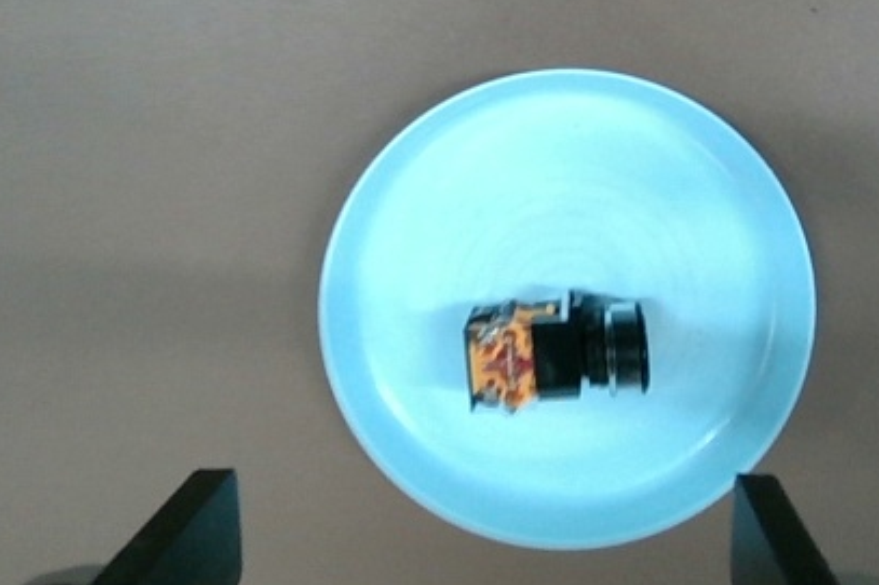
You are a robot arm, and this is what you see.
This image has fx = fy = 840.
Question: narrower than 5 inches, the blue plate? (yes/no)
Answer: no

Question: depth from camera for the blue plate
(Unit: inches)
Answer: 12.6

